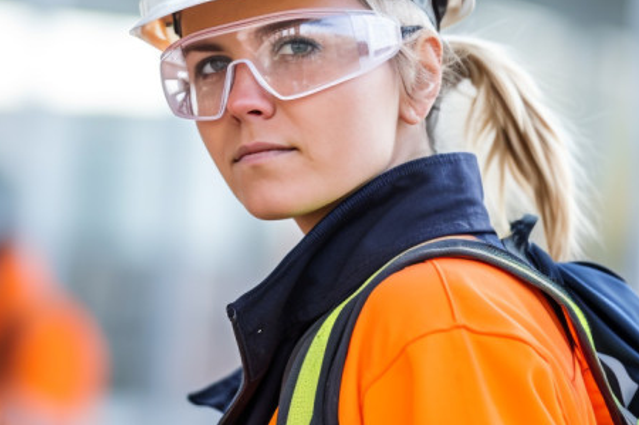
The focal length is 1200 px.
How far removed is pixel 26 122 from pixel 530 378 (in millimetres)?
7189

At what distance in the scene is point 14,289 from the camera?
17.0ft

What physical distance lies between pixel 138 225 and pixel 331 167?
6332 mm

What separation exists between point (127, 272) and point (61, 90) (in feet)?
4.14

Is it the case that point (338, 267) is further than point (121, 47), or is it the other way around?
point (121, 47)

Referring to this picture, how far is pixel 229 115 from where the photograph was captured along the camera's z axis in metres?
1.36

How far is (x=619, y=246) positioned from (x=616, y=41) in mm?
1913

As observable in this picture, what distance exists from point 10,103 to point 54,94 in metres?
0.45

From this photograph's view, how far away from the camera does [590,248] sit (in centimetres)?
203

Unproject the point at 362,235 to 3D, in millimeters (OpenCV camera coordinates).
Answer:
(45, 24, 1277)

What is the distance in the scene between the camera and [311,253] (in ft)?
4.24

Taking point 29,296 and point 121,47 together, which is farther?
point 121,47

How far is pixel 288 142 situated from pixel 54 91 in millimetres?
6697

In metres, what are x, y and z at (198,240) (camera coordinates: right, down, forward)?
(-0.72, 0.17, 7.04)

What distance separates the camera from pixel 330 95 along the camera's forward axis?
4.31 feet

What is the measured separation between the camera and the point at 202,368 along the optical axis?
23.1 feet

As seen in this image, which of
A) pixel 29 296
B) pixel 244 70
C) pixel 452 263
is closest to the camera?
pixel 452 263

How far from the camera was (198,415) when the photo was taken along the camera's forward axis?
731 centimetres

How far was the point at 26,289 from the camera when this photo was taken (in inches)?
205

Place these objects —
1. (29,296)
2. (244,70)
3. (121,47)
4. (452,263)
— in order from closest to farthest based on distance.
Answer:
(452,263), (244,70), (29,296), (121,47)

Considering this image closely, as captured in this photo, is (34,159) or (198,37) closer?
(198,37)

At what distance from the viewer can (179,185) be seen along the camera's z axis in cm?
715

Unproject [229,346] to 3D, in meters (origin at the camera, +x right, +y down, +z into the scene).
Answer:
(-0.53, 0.79, 7.07)
